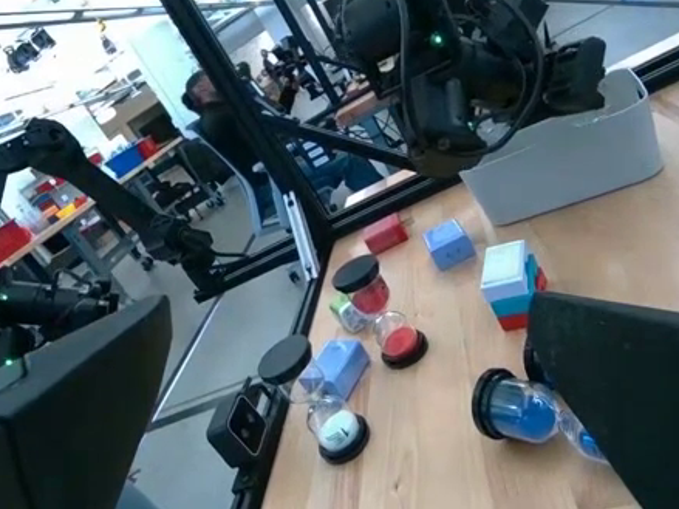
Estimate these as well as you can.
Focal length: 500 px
If pixel size alone were used to judge real size, would that method underestimate or overestimate the red plug block seen at [384, 234] relative to the black round cap seen at [285, 359]? underestimate
If the gripper always grabs whichever remaining object is closest to the camera, would it grab the black round cap seen at [285, 359] earlier than the red plug block seen at [384, 234]? yes
